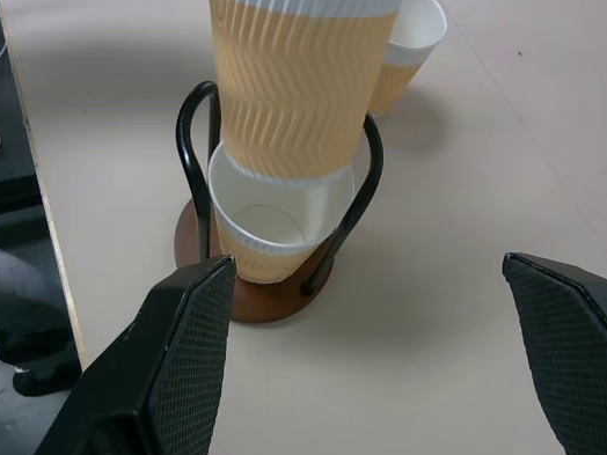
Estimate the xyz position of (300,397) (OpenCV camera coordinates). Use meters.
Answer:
(-0.002, 0.102, 0.275)

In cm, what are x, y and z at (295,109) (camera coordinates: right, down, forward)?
(-0.3, -4.1, 16.0)

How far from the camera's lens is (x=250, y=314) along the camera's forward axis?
28.3 centimetres

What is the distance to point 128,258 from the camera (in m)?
0.292

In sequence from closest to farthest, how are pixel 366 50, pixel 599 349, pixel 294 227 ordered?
pixel 599 349, pixel 366 50, pixel 294 227

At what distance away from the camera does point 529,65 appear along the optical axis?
0.454 m

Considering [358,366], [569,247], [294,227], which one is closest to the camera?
[294,227]

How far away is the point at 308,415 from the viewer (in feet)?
0.891

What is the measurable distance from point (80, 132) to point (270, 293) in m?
0.177

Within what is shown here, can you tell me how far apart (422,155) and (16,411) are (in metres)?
0.962

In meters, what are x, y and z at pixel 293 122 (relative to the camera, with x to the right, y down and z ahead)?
(-0.003, -0.038, 0.164)

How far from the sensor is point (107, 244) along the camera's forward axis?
294mm

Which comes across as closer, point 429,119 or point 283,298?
point 283,298

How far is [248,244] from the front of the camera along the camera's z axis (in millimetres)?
223

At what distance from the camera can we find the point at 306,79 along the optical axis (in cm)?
15.0

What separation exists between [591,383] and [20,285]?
0.641 m

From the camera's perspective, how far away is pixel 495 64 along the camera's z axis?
0.444m

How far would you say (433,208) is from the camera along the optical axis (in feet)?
1.161

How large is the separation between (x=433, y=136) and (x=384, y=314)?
0.169 m

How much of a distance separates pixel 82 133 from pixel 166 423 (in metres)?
0.309

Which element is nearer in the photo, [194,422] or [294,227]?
[194,422]

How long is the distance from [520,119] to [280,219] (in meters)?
0.304
